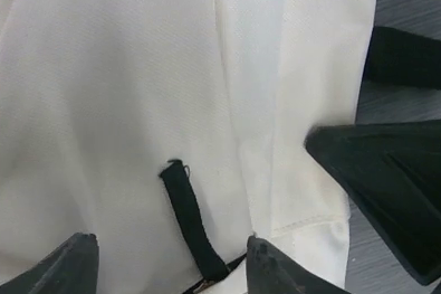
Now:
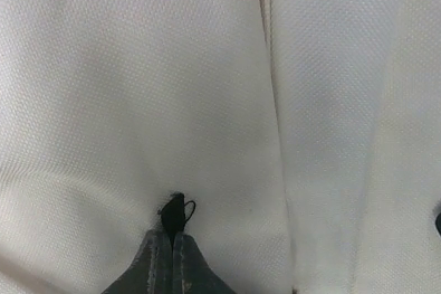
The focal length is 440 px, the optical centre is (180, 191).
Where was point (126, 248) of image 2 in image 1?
[126, 225]
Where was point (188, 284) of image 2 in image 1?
on the gripper
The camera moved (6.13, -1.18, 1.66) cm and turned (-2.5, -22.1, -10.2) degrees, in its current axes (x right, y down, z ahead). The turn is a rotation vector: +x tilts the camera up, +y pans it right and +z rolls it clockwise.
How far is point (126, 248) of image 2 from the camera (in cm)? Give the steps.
Same point in image 1: (126, 225)
Lens distortion: small
Corrected for the turn = (126, 225) rotated by (2.5, 22.1, 10.2) degrees = (294, 211)
Parallax in x = 294 - 126 = 168 px
Pixels from centre = 294 - 180 = 114 px
Depth = (focal length × move right - pixels from centre × move ahead) / parallax = (440 × 6.13 - 114 × 1.66) / 168 = (2697.2 - 189.24) / 168 = 2507.96 / 168 = 14.9 cm
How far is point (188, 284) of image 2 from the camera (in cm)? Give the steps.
Same point in image 1: it moves with the camera, so can't triangulate
Estimated depth ≈ 9.8 cm
